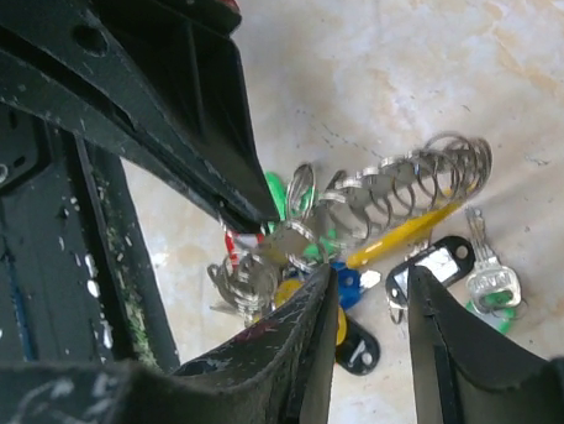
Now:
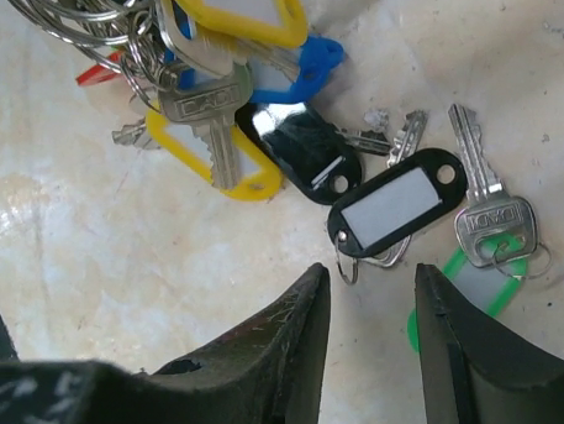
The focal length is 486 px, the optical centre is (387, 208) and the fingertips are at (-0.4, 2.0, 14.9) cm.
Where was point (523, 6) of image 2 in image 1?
[512, 145]
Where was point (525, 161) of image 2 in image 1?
[513, 244]
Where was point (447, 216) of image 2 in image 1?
[463, 280]
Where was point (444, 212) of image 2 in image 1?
[461, 276]
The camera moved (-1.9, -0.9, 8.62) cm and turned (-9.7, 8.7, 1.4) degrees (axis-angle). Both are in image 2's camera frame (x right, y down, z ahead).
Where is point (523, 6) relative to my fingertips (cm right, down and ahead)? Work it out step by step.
Match in image 1: (512, 145)
Lens distortion: small
Without the rotation = (512, 145) rotated by (9.7, -8.7, -1.4) degrees = (436, 59)
Shift in x = 436 - 523 = -87 px
Pixels from centre = 436 - 387 = 49 px
Depth = (focal length * move right - pixels from centre * move ahead) / shift = (486 * (-1.9) - 49 * 8.62) / (-87) = (-923.4 - 422.38) / (-87) = -1345.78 / (-87) = 15.5 cm
Right of the camera = (x - centre x) * depth / focal length = (523 - 387) * 15.5 / 486 = 4.3 cm
Down from the camera = (y - centre y) * depth / focal length = (6 - 208) * 15.5 / 486 = -6.4 cm
From the fingertips = (right, down, depth) - fingertips = (4.3, -6.4, 15.5) - (-0.4, 2.0, 14.9) = (4.7, -8.4, 0.6) cm
Is that point where the fingertips would close? no
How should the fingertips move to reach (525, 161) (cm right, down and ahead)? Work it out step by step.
Match in image 1: (513, 244)
Lens distortion: small
Without the rotation = (513, 244) rotated by (9.7, -8.7, -1.4) degrees = (437, 159)
Shift in x = 437 - 525 = -88 px
Pixels from centre = 437 - 387 = 50 px
Depth = (focal length * move right - pixels from centre * move ahead) / shift = (486 * (-1.9) - 50 * 8.62) / (-88) = (-923.4 - 431) / (-88) = -1354.4 / (-88) = 15.4 cm
Right of the camera = (x - centre x) * depth / focal length = (525 - 387) * 15.4 / 486 = 4.4 cm
Down from the camera = (y - centre y) * depth / focal length = (161 - 208) * 15.4 / 486 = -1.5 cm
From the fingertips = (right, down, depth) - fingertips = (4.4, -1.5, 15.4) - (-0.4, 2.0, 14.9) = (4.8, -3.5, 0.5) cm
Is that point where the fingertips would close? no
